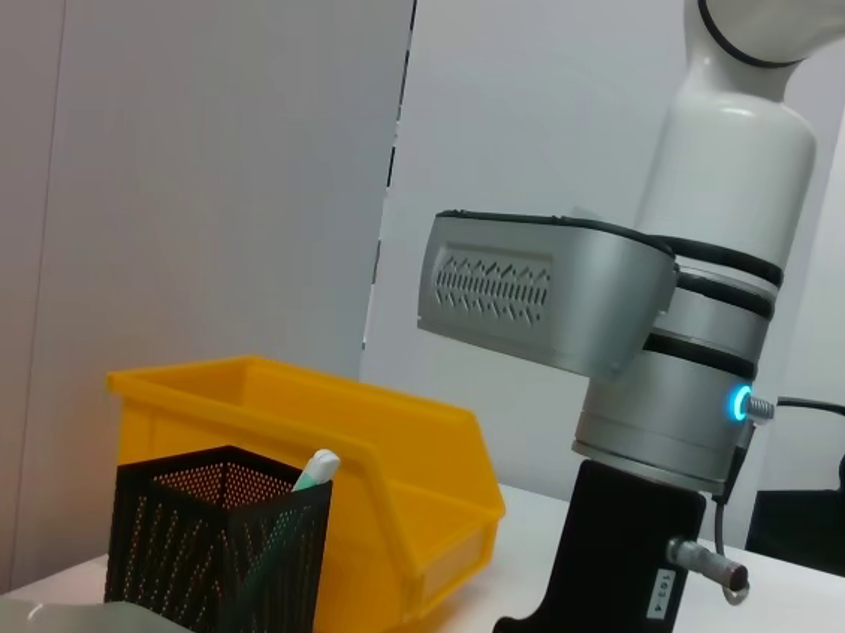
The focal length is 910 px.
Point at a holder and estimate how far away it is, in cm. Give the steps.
Location: (217, 563)
Edge pixels: (109, 552), (319, 584)
Apparent size = sqrt((319 - 109)^2 + (584 - 552)^2) = 212 px
Real size: about 9.7 cm
Distance = focal length * real size / apparent size = 910 * 9.7 / 212 = 41.6 cm
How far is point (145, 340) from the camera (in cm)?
62.4
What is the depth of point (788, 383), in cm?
249.2
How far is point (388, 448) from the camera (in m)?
0.620
